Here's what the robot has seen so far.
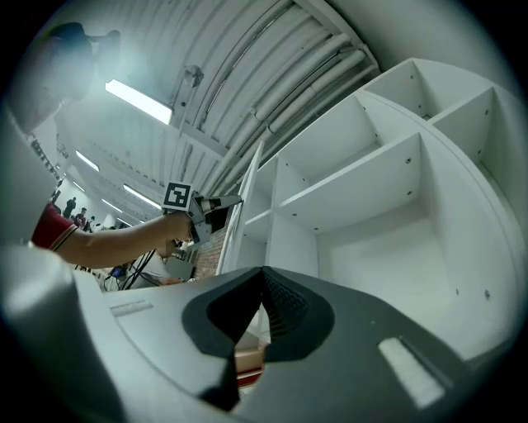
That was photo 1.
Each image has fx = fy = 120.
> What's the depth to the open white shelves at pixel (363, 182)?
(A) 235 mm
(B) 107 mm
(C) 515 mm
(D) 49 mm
A
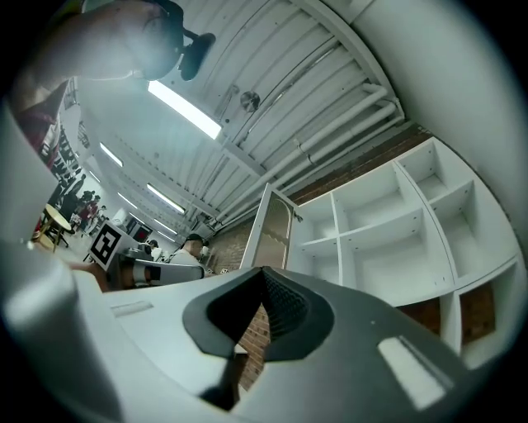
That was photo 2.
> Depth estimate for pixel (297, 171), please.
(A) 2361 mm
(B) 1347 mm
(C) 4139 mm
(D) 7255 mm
B
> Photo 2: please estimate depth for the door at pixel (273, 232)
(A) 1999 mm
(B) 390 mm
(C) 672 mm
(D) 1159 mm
C
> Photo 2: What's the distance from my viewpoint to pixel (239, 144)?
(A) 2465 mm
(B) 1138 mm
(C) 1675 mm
C
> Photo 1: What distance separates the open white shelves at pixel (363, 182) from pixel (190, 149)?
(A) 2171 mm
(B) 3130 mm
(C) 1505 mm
A
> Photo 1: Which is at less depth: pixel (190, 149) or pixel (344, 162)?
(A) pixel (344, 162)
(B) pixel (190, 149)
A
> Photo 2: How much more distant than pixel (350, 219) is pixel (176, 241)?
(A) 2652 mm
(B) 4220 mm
B
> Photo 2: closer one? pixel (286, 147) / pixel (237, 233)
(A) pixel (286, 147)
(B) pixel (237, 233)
A
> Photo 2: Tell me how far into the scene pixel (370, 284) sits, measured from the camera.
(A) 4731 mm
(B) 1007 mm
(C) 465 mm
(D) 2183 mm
C
